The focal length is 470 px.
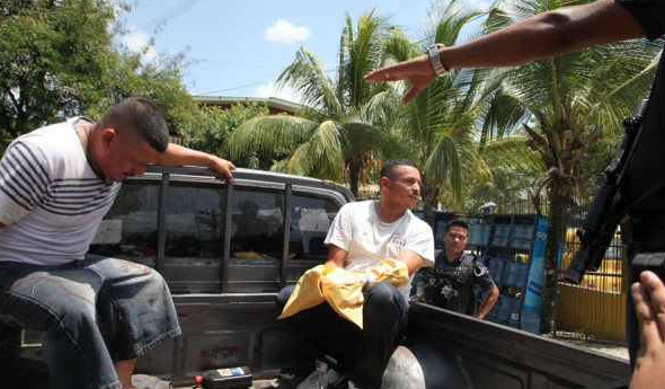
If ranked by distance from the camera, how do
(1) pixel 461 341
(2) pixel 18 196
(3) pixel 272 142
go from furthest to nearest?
(3) pixel 272 142 > (1) pixel 461 341 > (2) pixel 18 196

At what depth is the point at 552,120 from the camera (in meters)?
7.57

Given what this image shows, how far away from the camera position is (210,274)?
290cm

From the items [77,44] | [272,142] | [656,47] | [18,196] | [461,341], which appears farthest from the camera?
[272,142]

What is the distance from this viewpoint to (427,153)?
9.80 m

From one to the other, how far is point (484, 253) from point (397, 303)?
6579 millimetres

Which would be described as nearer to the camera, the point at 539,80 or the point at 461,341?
the point at 461,341

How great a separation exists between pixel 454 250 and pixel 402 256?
5.89 ft

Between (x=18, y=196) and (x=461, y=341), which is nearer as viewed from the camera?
(x=18, y=196)

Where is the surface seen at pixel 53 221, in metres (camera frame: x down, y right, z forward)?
(0.11, -1.18, 2.00)

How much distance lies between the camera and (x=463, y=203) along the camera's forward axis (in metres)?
9.69

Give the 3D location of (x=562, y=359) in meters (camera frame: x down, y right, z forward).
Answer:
(0.66, 0.92, 1.90)

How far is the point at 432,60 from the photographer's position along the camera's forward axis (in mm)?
1560

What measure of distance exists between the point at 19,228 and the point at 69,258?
26 centimetres

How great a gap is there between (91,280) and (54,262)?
186 mm

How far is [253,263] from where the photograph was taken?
3039mm

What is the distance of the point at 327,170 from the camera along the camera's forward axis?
38.7 ft

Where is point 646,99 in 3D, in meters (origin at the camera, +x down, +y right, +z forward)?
(-0.28, 0.92, 1.39)

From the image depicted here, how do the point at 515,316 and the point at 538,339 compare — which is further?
the point at 515,316

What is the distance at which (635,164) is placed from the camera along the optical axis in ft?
4.19

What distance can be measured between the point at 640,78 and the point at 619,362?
6.67 meters

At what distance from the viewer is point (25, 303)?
1.83 meters

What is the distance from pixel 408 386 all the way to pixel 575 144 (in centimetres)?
644
